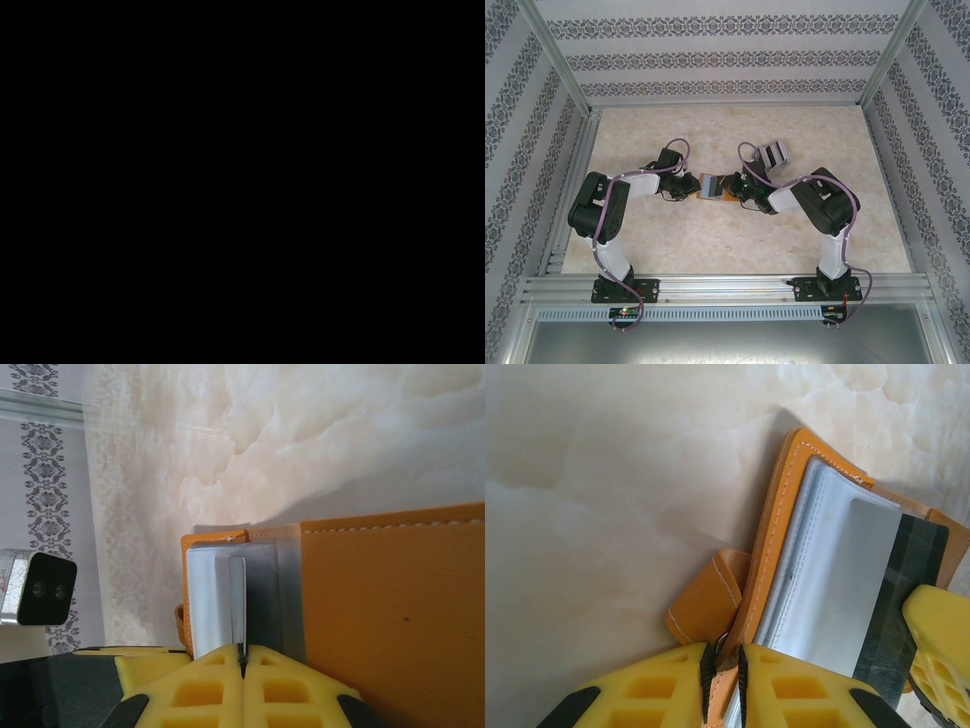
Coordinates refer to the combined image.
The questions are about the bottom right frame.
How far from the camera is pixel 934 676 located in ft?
0.403

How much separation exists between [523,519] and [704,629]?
52mm

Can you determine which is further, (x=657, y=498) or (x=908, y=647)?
(x=908, y=647)

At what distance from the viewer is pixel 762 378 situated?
3.18 inches

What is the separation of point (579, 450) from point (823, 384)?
7.8 centimetres

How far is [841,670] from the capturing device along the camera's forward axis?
122mm

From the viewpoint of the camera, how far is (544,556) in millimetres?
61

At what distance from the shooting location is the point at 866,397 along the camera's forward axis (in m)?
0.109

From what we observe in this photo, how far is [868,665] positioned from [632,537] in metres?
0.113

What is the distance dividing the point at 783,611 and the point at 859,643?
49mm

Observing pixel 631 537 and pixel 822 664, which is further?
pixel 822 664

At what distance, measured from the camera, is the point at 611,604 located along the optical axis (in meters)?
0.073

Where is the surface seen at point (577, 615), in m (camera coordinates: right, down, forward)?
(-0.034, 0.015, 0.069)

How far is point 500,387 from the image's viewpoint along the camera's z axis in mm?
51

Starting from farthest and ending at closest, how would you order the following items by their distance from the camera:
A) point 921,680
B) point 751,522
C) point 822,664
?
point 921,680
point 822,664
point 751,522

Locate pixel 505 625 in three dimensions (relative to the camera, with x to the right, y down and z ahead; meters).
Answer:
(-0.045, 0.016, 0.060)

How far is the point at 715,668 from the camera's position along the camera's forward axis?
8.7 centimetres
